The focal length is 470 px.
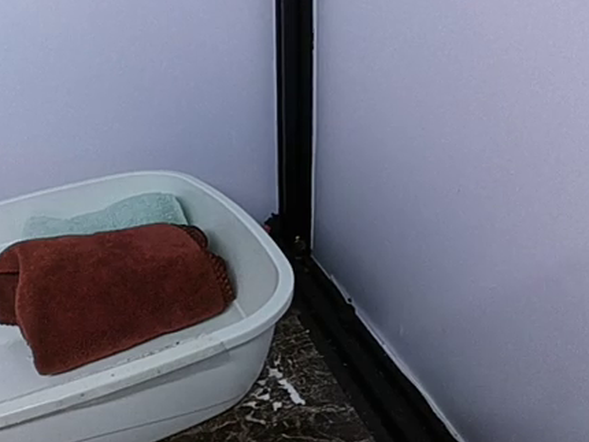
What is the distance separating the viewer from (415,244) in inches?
13.30

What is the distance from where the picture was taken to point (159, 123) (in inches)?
18.08

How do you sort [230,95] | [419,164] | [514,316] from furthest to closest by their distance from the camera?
[230,95] → [419,164] → [514,316]

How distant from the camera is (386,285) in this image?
1.268 ft

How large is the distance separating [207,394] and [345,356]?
0.13 meters

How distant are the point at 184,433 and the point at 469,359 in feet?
0.62

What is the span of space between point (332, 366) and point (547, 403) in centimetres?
14.6

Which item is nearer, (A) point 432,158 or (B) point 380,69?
(A) point 432,158

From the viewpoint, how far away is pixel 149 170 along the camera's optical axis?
474 mm

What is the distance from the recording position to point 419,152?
31.6cm

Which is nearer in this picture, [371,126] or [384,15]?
[384,15]

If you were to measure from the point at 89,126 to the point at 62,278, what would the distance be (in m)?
0.21

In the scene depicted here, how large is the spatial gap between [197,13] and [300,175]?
0.672 ft

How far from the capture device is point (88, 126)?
431mm

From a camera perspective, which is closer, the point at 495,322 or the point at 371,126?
the point at 495,322

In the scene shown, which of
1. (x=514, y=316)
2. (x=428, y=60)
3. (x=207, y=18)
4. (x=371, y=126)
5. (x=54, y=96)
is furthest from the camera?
(x=207, y=18)

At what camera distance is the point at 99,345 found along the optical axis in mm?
289

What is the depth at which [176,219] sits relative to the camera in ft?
1.29

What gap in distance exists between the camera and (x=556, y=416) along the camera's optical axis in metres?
0.21

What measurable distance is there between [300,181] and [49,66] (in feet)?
0.95

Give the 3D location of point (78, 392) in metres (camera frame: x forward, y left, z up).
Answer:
(0.178, 0.093, -0.073)

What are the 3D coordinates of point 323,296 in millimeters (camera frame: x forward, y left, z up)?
(432, -27, -70)

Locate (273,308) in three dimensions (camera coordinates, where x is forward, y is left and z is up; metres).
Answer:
(0.235, 0.011, -0.044)
